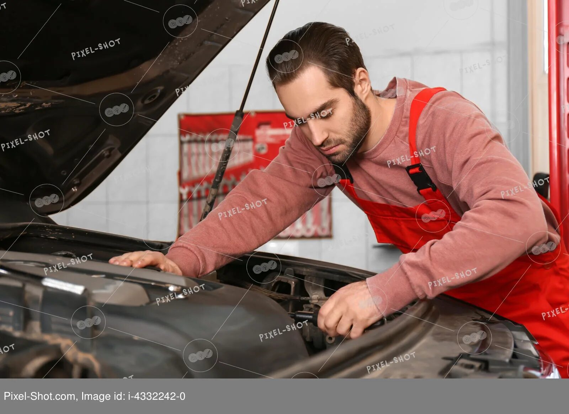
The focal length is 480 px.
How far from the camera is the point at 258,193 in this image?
3.85 feet

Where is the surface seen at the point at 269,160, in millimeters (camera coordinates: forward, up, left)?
(3082, 301, 97)

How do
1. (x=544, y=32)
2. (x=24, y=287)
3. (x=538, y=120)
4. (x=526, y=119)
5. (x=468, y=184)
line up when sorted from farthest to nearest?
(x=526, y=119) → (x=538, y=120) → (x=544, y=32) → (x=468, y=184) → (x=24, y=287)

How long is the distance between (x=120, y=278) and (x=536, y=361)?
0.57 meters

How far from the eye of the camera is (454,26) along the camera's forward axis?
2854 millimetres

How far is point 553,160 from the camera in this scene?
1467 mm

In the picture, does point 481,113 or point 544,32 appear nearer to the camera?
point 481,113

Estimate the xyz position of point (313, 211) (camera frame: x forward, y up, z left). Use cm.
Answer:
(304, -3, -18)

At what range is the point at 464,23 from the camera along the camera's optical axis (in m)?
2.88

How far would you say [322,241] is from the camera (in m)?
3.04

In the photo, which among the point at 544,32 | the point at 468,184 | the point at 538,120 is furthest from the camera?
the point at 538,120

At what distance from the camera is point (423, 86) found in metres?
1.07

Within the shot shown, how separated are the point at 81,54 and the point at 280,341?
0.67 m

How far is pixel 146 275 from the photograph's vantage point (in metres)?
0.67

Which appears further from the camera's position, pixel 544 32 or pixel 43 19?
pixel 544 32

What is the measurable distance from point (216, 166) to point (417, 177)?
7.29 feet

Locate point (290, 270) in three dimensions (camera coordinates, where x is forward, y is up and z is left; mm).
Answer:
(1096, -145, -13)

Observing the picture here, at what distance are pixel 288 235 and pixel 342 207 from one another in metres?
0.38

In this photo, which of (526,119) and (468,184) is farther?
(526,119)

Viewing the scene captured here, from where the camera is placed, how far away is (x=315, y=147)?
1.06 m

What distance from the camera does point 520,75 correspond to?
2.84 m

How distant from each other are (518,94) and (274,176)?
2.25 meters

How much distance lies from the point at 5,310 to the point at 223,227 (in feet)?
1.75
